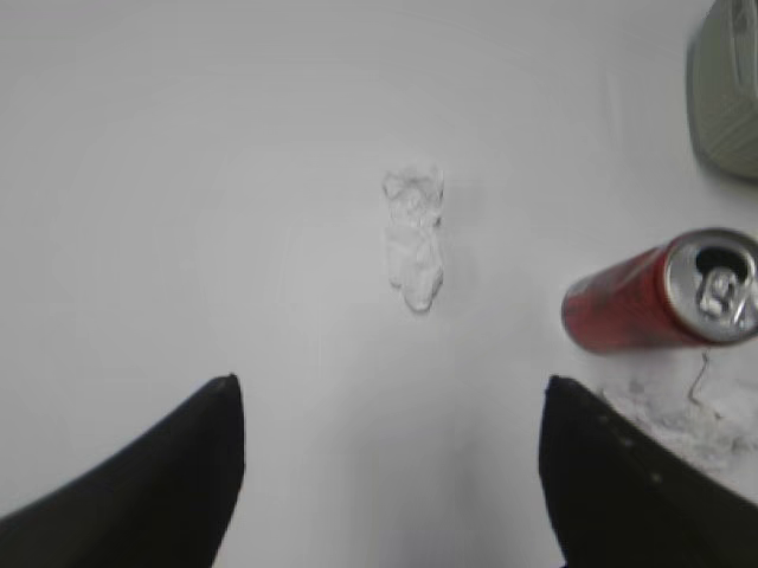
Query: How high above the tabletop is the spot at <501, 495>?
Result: about 0.0 cm
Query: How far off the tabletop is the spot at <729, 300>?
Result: about 14.0 cm
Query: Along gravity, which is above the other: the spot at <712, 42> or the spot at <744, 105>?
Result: the spot at <744, 105>
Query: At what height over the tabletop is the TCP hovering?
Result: about 27.1 cm
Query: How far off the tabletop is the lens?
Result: about 39.6 cm
